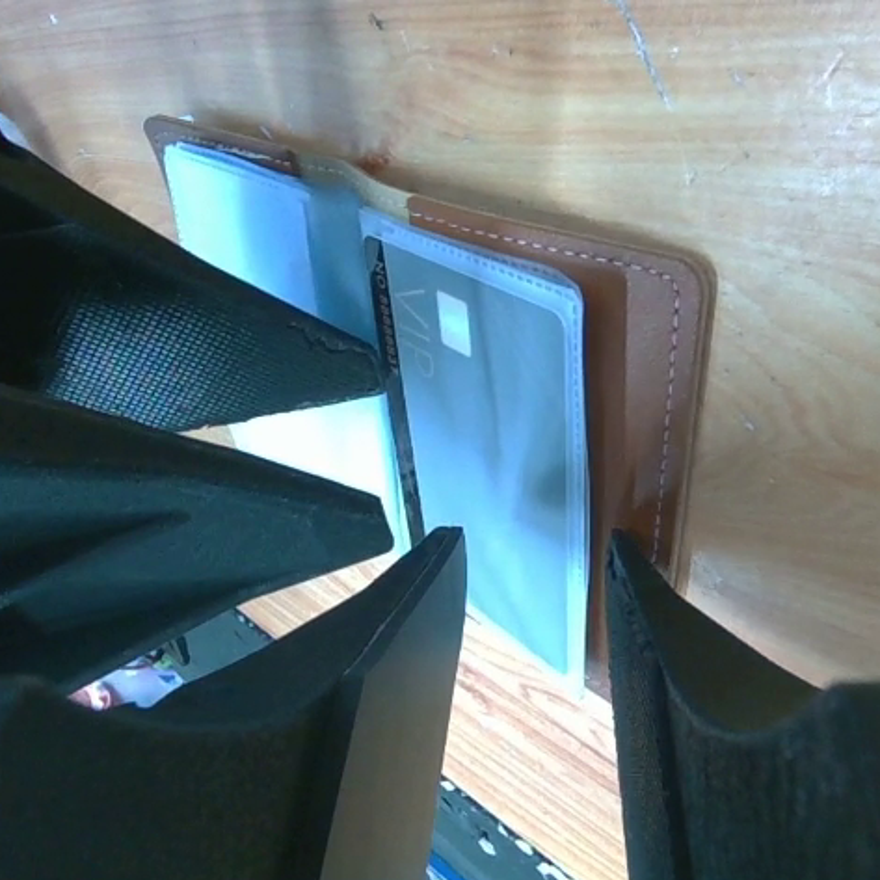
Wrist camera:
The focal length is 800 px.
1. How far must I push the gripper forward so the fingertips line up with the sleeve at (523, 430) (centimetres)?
approximately 1.5 centimetres
